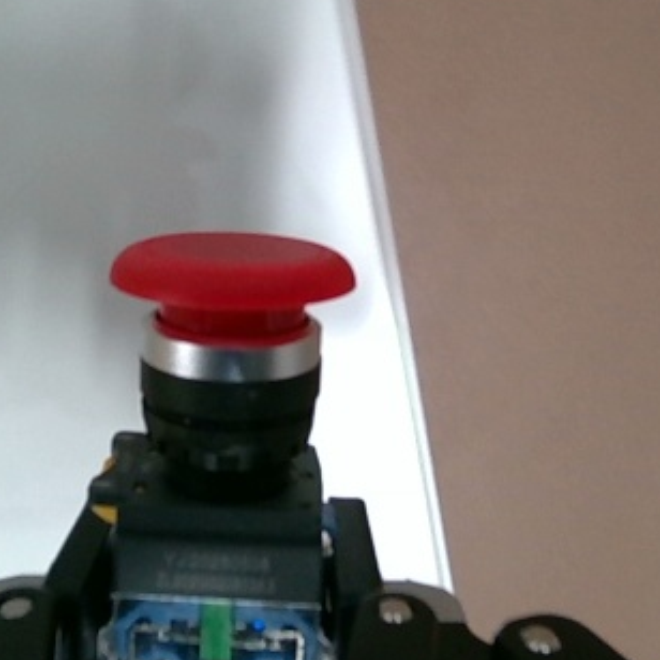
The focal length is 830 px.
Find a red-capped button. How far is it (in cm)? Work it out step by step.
Location: (226, 286)
Edges: (118, 288), (352, 288)
Span in the image = 352 − 118 = 234 px
Real span ≈ 3.9 cm
Distance = focal length × real span / span in the image = 830 × 3.9 / 234 = 13.8 cm
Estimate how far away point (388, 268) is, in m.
0.364
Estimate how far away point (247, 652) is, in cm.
13.1
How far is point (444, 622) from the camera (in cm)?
12.0
